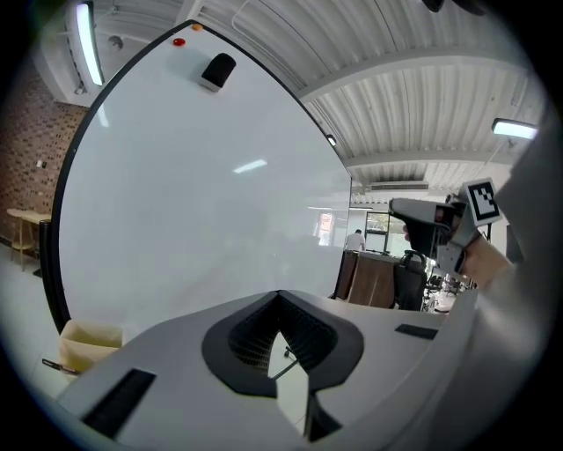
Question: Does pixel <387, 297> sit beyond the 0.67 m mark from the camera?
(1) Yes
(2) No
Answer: (1)

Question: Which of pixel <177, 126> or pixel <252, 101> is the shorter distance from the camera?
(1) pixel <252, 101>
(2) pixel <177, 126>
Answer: (2)

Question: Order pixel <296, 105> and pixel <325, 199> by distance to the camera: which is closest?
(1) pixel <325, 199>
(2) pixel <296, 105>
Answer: (2)

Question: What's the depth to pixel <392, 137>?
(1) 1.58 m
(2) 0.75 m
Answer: (1)

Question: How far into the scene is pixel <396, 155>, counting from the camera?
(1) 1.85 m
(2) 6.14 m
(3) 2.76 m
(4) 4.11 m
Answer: (1)

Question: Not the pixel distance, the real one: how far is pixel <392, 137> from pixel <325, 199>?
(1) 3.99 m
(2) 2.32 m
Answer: (2)

